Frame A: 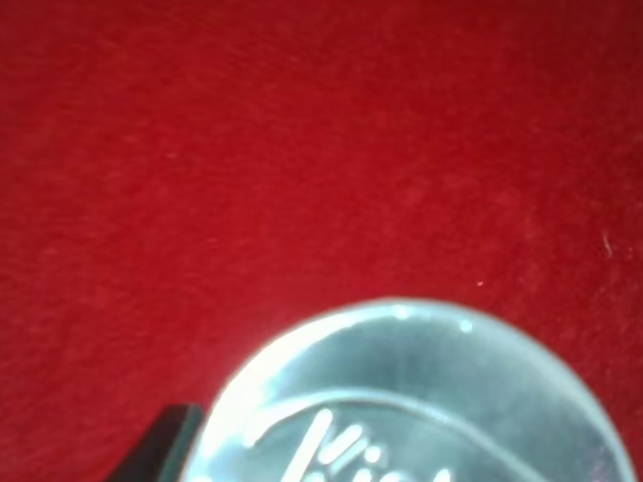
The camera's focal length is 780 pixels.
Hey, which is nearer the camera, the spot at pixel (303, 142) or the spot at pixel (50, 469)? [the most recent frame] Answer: the spot at pixel (50, 469)
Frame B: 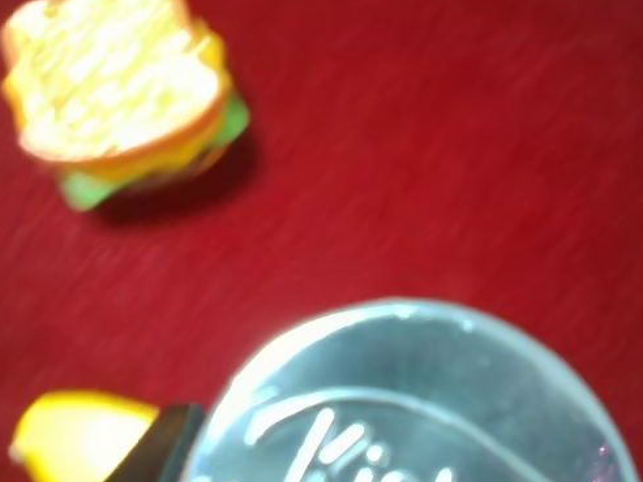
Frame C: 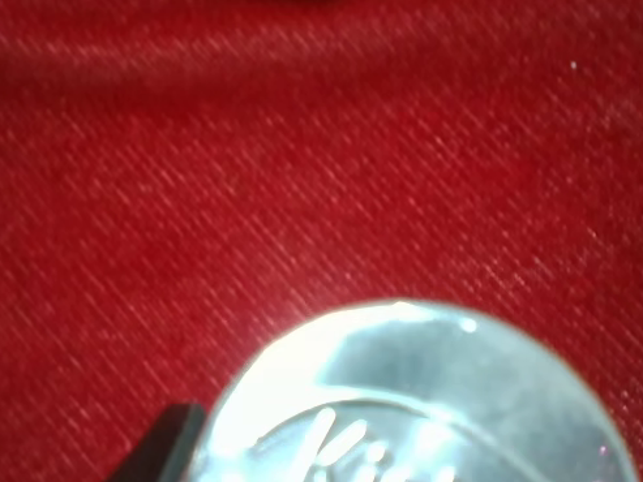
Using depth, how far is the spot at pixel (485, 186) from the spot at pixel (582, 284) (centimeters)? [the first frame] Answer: ~3.2cm
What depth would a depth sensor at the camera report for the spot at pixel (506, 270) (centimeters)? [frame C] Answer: ~13.5cm
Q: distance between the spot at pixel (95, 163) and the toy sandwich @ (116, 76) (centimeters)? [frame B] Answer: ~2.3cm
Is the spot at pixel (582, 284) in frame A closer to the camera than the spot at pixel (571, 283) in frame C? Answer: no
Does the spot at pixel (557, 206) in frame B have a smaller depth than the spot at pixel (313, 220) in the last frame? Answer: no
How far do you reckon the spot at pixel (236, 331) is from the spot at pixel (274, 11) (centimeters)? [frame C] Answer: ~5.7cm
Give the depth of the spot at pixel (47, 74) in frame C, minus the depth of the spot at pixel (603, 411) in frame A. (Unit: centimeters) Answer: -3.1cm
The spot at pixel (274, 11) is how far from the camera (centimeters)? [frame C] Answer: ~14.1cm
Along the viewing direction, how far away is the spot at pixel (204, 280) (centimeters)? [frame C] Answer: ~13.7cm
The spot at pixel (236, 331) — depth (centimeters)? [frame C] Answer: ~13.5cm
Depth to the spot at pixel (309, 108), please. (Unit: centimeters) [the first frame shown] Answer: ~19.8cm
